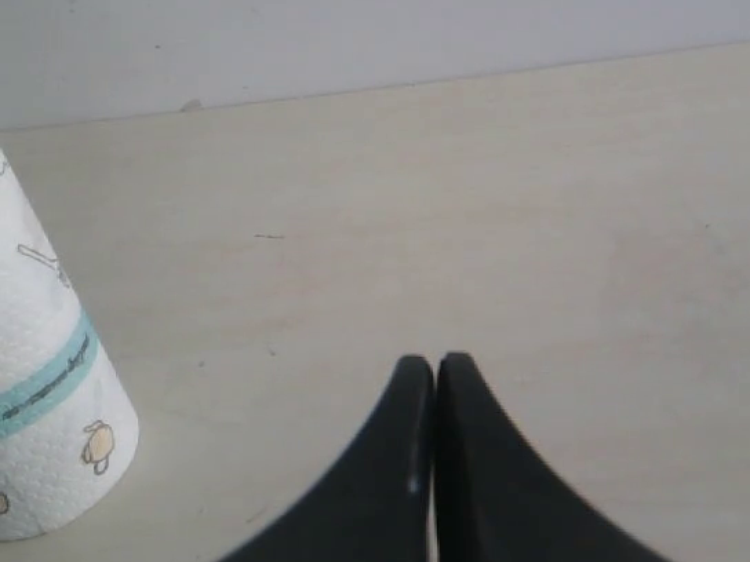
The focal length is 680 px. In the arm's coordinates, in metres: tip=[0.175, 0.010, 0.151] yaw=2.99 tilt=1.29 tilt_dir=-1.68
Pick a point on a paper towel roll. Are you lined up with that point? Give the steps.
Paper towel roll: at (69, 422)
Where the gripper would land, going straight down: below the image
Error right in the image ≈ -0.174 m
Error up in the image ≈ 0.109 m
Image right, in the arm's axes = (cos(yaw), sin(yaw)) = (cos(2.99), sin(2.99)) = (-0.989, 0.151)
Image up, in the arm's axes = (-sin(yaw), cos(yaw)) = (-0.151, -0.989)
Move = error right * image right + error up * image up = -0.174 * (-0.989, 0.151) + 0.109 * (-0.151, -0.989) = (0.156, -0.134) m
New position = tip + move = (0.175, 0.010) + (0.156, -0.134) = (0.331, -0.124) m
Length of the move = sqrt(0.156^2 + (-0.134)^2) = 0.206 m
Lined up (within 0.02 m)? 0.206 >= 0.02, so no
